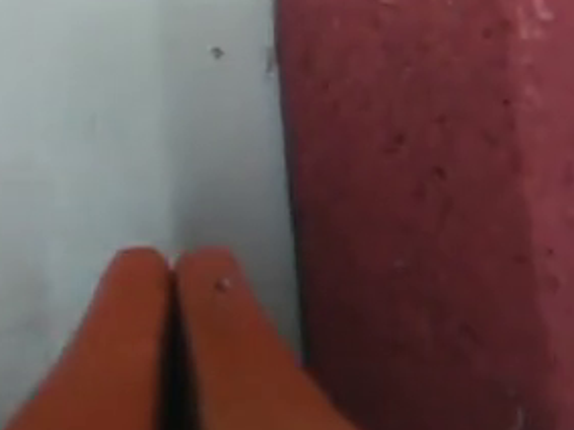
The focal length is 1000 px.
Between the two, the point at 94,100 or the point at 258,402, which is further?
the point at 94,100

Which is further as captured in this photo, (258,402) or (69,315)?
(69,315)

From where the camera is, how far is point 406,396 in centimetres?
14.8

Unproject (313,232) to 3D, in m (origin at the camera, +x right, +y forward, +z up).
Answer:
(0.004, 0.163, -0.003)

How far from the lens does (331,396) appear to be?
0.16 m

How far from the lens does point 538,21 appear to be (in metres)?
0.12

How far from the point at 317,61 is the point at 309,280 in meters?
0.04

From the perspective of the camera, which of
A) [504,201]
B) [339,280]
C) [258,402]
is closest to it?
[258,402]

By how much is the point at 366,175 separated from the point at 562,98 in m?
0.03

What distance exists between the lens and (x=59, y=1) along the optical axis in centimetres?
14.2

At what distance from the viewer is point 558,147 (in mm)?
127

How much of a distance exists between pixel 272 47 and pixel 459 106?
41 millimetres

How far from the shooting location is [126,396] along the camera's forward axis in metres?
0.09

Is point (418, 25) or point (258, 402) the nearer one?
point (258, 402)

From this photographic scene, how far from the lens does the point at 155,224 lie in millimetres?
152

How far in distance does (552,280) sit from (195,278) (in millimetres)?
46

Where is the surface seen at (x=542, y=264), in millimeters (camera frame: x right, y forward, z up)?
(30, 127, -5)

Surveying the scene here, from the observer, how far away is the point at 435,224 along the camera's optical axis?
0.14m

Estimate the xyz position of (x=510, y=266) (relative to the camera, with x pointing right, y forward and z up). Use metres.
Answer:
(0.027, 0.130, -0.006)

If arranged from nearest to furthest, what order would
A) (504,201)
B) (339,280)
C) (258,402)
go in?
(258,402)
(504,201)
(339,280)

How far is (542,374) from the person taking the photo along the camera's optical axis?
12.8cm

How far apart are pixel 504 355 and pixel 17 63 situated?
75 millimetres

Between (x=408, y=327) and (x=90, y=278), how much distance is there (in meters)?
0.04
